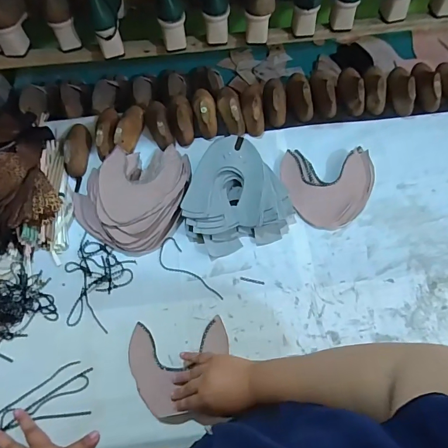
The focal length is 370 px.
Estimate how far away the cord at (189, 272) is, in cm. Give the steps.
Edges: (168, 236), (221, 300)
Real size ≈ 15.4 cm
Apparent size = √((221 - 168)² + (300 - 236)²) = 83 px
Distance from the camera = focal length × real size / apparent size = 370 × 15.4 / 83 = 68.7 cm
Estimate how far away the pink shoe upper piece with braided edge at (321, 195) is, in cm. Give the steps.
Edges: (280, 177), (375, 177)
Real size ≈ 19.2 cm
Apparent size = 375 - 280 = 95 px
Distance from the camera = focal length × real size / apparent size = 370 × 19.2 / 95 = 74.8 cm
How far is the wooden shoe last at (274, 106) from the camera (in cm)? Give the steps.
Edges: (273, 78), (275, 128)
Real size ≈ 11.1 cm
Apparent size = √((275 - 273)² + (128 - 78)²) = 50 px
Distance from the camera = focal length × real size / apparent size = 370 × 11.1 / 50 = 82.1 cm
